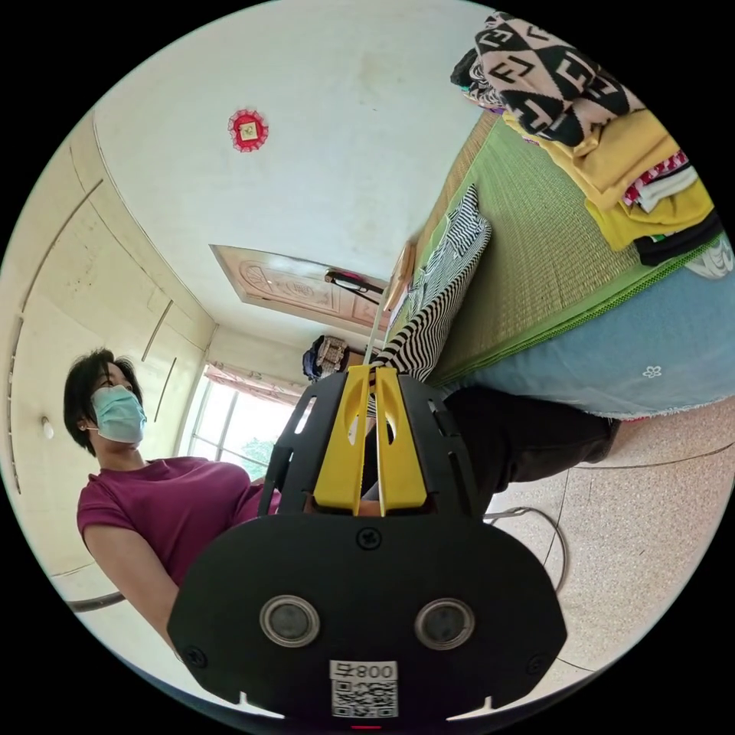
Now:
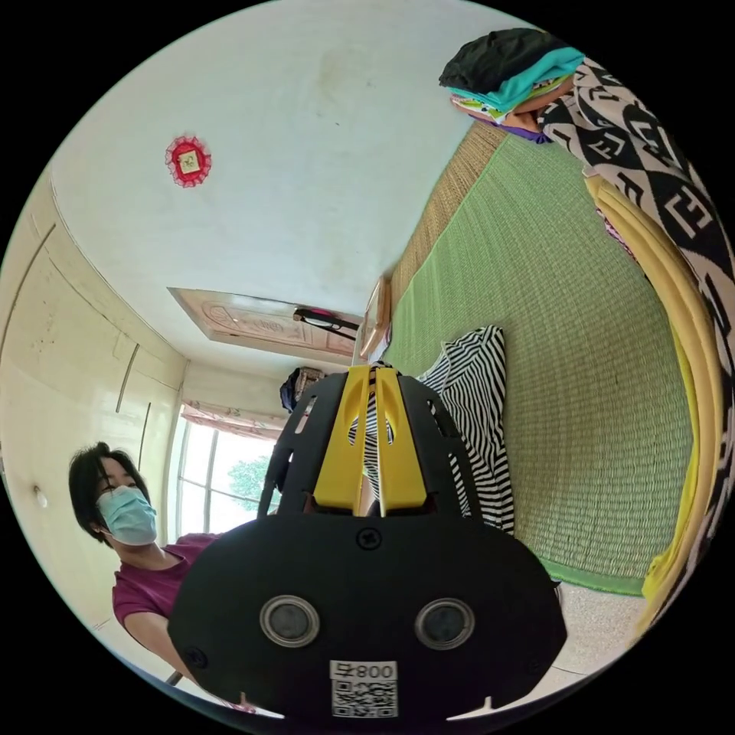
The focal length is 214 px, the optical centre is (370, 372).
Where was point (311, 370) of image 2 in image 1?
[335, 339]
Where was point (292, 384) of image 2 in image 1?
[315, 350]
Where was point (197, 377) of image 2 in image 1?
[224, 340]
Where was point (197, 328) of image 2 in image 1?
[232, 288]
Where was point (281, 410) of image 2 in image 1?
[301, 377]
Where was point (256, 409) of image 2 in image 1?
[277, 374]
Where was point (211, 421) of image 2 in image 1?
[233, 382]
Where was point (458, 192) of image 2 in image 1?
[468, 162]
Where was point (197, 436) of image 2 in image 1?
[217, 396]
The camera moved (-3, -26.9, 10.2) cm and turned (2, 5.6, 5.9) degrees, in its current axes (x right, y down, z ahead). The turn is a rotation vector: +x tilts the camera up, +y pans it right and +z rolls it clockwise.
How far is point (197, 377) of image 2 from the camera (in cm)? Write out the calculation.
Same point in image 1: (224, 340)
Lens distortion: too large to triangulate
Depth by eye ≈ 312.5 cm
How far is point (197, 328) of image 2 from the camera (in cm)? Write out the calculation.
Same point in image 1: (232, 288)
Lens distortion: too large to triangulate
Depth by eye ≈ 204.9 cm
